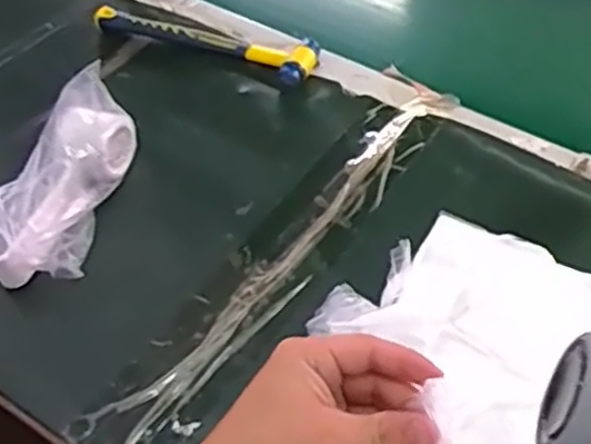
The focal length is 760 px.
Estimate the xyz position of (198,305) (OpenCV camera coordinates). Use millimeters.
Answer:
(-74, 64, 599)

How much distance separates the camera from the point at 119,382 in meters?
0.56

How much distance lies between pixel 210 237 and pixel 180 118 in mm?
150

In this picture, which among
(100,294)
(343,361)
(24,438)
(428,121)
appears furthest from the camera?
(24,438)

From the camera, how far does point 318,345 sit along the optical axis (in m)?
0.40

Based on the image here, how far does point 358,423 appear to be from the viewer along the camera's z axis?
1.238 ft

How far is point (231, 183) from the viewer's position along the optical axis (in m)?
0.68

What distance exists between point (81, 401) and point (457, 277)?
27.6cm

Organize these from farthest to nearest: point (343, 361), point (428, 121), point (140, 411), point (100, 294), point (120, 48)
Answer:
point (120, 48), point (428, 121), point (100, 294), point (140, 411), point (343, 361)

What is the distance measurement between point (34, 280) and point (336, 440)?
0.35 metres

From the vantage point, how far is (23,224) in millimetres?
599

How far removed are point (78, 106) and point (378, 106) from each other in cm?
26.8

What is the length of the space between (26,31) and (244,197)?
35.0 centimetres

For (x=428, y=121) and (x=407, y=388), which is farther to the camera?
(x=428, y=121)

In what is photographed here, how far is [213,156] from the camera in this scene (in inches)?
27.43

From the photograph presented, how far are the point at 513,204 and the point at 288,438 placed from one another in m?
0.34

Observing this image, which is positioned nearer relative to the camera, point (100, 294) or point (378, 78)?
point (100, 294)

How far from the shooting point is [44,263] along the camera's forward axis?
612mm

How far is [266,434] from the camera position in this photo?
36.9 centimetres

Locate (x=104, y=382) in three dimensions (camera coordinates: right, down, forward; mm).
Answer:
(-134, 113, 563)

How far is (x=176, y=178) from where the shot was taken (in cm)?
68.6

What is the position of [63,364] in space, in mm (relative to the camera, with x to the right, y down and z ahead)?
(-166, 103, 577)

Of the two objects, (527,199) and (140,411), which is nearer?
(140,411)
